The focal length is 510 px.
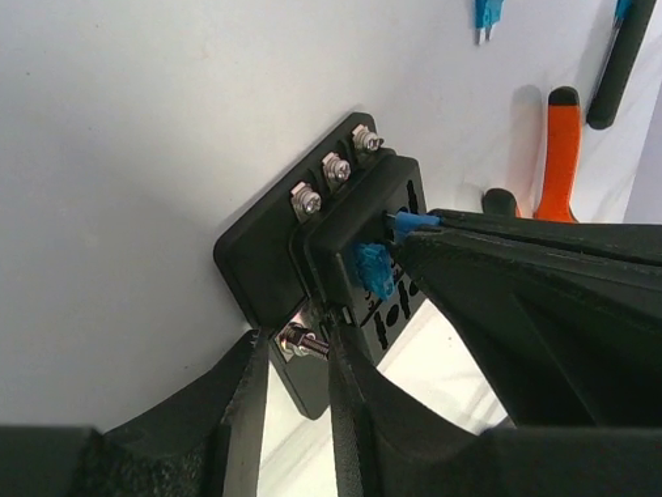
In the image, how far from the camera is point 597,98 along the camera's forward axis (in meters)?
0.374

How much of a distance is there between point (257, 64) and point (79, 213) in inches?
2.28

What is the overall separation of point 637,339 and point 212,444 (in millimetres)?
95

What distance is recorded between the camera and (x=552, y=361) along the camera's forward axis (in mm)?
134

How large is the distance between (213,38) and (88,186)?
4.5 cm

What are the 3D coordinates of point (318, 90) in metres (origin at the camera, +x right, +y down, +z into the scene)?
(-0.004, -0.045, 0.149)

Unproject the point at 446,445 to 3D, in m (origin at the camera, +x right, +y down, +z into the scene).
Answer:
(0.016, 0.027, 0.069)

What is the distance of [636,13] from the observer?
373mm

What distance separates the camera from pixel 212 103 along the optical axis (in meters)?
0.121

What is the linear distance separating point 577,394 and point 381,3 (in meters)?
0.125

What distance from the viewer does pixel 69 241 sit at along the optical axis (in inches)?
3.97

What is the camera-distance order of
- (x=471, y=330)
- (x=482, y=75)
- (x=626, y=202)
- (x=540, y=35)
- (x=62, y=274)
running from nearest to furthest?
1. (x=62, y=274)
2. (x=471, y=330)
3. (x=482, y=75)
4. (x=540, y=35)
5. (x=626, y=202)

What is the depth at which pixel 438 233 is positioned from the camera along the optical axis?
0.143m

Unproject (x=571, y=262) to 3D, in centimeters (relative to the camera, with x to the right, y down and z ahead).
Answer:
(5.7, 0.3, 12.5)

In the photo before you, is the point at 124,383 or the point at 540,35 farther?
the point at 540,35

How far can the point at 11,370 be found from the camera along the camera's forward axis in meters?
0.097

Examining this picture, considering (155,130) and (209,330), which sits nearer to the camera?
(155,130)

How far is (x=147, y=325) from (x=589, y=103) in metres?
0.360

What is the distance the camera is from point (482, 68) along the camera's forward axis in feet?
0.752

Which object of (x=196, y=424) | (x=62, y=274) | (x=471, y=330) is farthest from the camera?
(x=471, y=330)

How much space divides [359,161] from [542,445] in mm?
134

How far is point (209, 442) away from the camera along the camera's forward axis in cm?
6.9

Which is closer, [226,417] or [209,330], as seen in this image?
[226,417]
